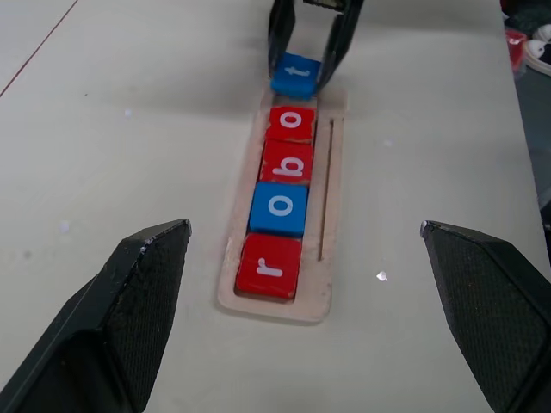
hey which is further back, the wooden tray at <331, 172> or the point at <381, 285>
the wooden tray at <331, 172>
